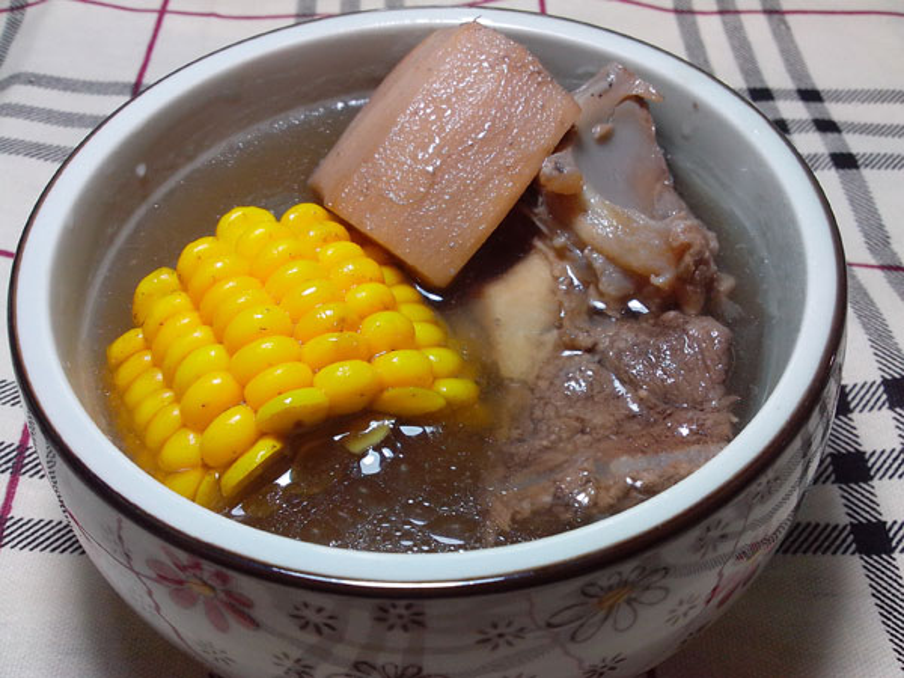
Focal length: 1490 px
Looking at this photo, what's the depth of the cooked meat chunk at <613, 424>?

24.1 centimetres

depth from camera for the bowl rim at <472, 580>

19.1 centimetres

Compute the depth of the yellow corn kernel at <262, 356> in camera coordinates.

23.2 centimetres

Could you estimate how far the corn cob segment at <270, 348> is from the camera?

23.3 centimetres

